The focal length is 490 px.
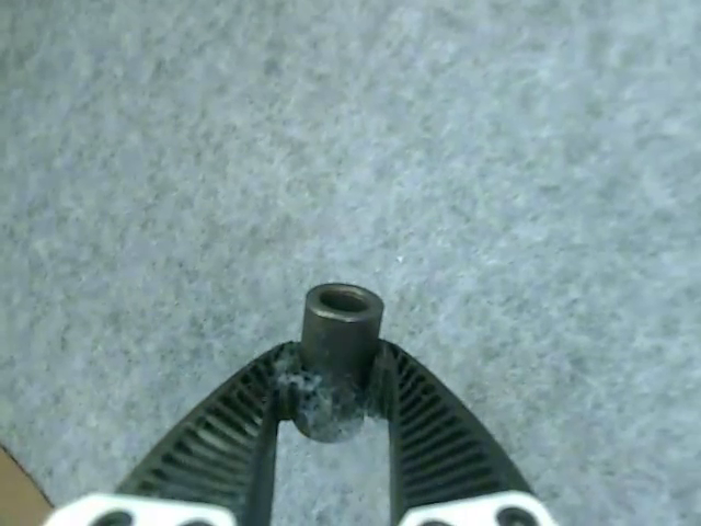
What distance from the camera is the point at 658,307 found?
0.435 ft

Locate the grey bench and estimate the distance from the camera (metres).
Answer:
[493, 164], 0.149 metres

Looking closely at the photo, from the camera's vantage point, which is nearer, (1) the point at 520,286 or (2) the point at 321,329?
(2) the point at 321,329

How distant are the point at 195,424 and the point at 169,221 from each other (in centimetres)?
11.7

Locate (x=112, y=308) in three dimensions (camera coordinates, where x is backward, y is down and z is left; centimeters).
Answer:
(-19.9, 1.8, 10.0)

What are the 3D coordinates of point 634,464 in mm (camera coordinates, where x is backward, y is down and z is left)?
(-134, 54, -74)

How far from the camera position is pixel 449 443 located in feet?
0.299

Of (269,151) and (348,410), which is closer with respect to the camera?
(348,410)

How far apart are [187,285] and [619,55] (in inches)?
6.29

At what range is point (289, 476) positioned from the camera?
169mm

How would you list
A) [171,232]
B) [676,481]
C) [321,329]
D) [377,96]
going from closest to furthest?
[321,329] < [676,481] < [377,96] < [171,232]

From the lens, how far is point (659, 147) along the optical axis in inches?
5.27

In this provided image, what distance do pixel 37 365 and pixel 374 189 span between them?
0.548 ft

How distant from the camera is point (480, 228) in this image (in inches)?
5.88

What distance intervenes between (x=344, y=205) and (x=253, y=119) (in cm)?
4.8

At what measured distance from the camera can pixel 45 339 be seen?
21.2 cm

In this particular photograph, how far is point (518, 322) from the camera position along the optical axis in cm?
14.5

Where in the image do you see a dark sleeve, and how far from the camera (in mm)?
[342, 320], 106 mm

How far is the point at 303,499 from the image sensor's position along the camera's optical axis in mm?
167
